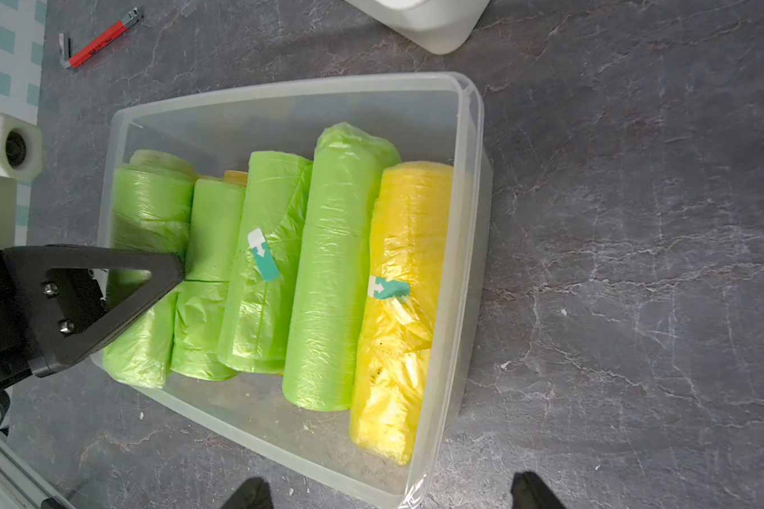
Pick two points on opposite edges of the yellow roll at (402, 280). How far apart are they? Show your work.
True size: about 13.6 cm
Opposite edges: (383, 455), (416, 162)
Apparent size = sqrt((416 - 383)^2 + (455 - 162)^2) = 295 px
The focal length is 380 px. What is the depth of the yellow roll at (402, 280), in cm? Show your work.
Distance from the camera = focal length * true size / apparent size = 380 * 13.6 / 295 = 17.5 cm
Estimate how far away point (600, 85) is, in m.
0.225
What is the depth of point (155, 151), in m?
0.286
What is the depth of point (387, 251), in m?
0.186
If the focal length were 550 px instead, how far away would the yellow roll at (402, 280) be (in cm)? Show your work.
Distance from the camera = focal length * true size / apparent size = 550 * 13.6 / 295 = 25.4 cm
